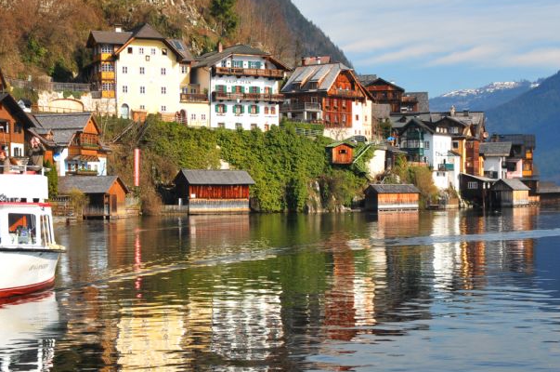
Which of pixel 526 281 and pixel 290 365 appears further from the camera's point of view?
pixel 526 281

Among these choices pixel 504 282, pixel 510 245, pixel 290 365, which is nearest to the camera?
pixel 290 365

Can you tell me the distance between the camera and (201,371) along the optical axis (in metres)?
26.0

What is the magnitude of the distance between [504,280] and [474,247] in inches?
883

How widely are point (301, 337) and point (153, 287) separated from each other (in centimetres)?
1498

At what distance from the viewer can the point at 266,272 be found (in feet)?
175

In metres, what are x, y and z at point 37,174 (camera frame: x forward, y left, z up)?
(42.54, 10.90, 0.52)

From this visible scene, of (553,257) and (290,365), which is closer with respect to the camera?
(290,365)

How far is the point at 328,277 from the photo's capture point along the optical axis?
50.7 meters

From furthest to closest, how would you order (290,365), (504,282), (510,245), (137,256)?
(510,245), (137,256), (504,282), (290,365)

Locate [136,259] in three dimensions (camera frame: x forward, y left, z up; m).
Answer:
(59.51, 8.94, -4.56)

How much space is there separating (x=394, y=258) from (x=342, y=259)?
137 inches

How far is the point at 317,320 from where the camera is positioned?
3570 centimetres

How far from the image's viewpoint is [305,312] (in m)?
37.9

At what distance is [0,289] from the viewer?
38.2 metres

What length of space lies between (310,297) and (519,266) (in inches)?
790

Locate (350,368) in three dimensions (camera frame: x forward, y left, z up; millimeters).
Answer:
(26729, -1949, -5063)

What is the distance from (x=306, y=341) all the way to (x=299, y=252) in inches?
1422

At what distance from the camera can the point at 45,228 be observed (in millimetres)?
42301

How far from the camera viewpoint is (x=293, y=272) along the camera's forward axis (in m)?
53.7

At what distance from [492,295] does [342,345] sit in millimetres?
15543

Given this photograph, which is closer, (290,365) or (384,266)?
(290,365)

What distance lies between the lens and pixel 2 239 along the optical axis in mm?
39291
